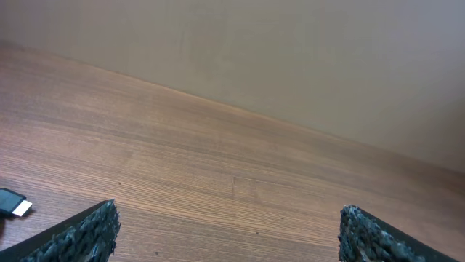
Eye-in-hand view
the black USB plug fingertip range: 25.8 cm
